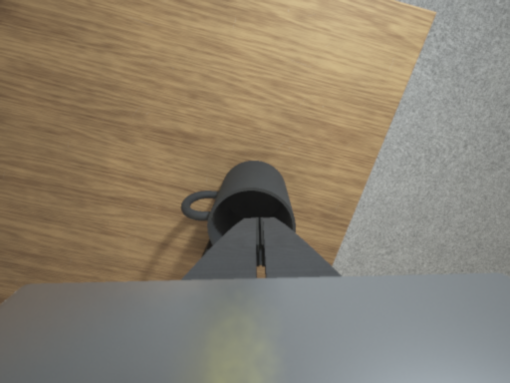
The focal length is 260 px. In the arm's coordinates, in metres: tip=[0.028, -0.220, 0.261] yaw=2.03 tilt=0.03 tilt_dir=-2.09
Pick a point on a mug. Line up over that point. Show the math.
Mug: at (244, 201)
Going straight down, the gripper lands at: (259, 154)
Error right in the image ≈ -0.021 m
Error up in the image ≈ -0.063 m
Image right, in the arm's axes = (cos(yaw), sin(yaw)) = (cos(2.03), sin(2.03)) = (-0.443, 0.896)
Image up, in the arm's axes = (-sin(yaw), cos(yaw)) = (-0.896, -0.443)
Move = error right × image right + error up × image up = -0.021 × (-0.443, 0.896) + (-0.063) × (-0.896, -0.443) = (0.066, 0.009) m
Target = tip + move = (0.028, -0.220) + (0.066, 0.009) = (0.094, -0.211) m
Distance to move = √(0.066² + 0.009²) = 0.067 m
Already lined up (within 0.02 m)? 0.067 ≥ 0.02, so no
